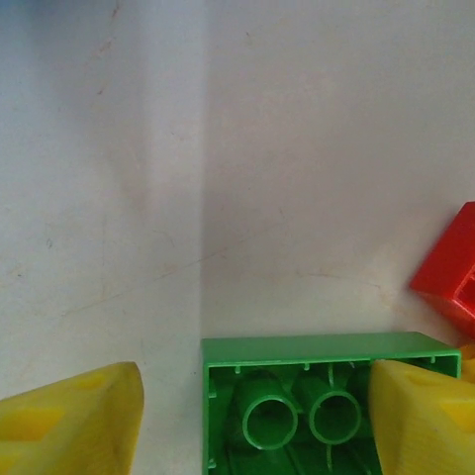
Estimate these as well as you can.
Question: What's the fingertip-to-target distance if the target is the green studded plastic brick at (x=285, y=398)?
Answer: 0.8cm

